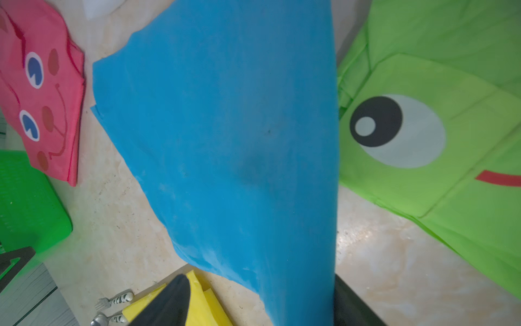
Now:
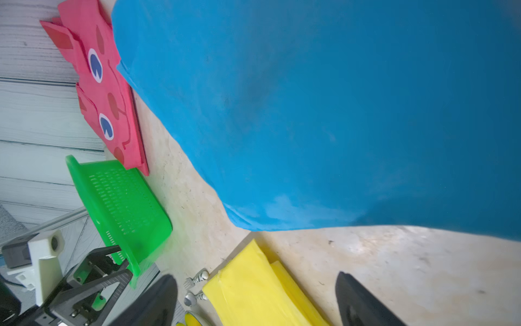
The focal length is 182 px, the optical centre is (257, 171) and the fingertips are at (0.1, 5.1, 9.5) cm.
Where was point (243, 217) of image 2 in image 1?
[185, 254]
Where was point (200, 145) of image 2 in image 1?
[160, 189]
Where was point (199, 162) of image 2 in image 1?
[155, 201]
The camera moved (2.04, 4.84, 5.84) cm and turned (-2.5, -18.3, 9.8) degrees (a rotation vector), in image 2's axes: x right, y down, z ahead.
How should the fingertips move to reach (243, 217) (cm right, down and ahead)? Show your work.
Match in image 1: (185, 254)
Lens distortion: small, but non-square pixels can throw off triangulation
Depth by eye ≈ 19.3 cm
Right of the camera ≈ -1.4 cm
Down from the camera ≈ 4.5 cm
From the fingertips = (right, down, depth) - fingertips = (-1.4, 4.5, 19.3) - (0.1, 5.1, 9.5) = (-1.5, -0.6, 9.8) cm
Would closing now pinch that exact spot? no
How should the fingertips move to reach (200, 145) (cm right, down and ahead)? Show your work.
Match in image 1: (160, 189)
Lens distortion: small
Corrected for the turn = (160, 189) rotated by (2.5, 18.3, -9.8) degrees = (229, 189)
Disparity in y = 189 - 145 = 44 px
Pixels from centre = 189 - 171 = 18 px
Depth = (focal length · move down - pixels from centre · move ahead) / disparity = (182 · 4.84 - 18 · 5.84) / 44 = (880.88 - 105.12) / 44 = 775.76 / 44 = 17.6 cm
Right of the camera = (x - centre x) · depth / focal length = (200 - 257) · 17.6 / 182 = -5.5 cm
Down from the camera = (y - centre y) · depth / focal length = (145 - 171) · 17.6 / 182 = -2.5 cm
From the fingertips = (right, down, depth) - fingertips = (-5.5, -2.5, 17.6) - (0.1, 5.1, 9.5) = (-5.6, -7.6, 8.1) cm
Would closing now pinch that exact spot? no
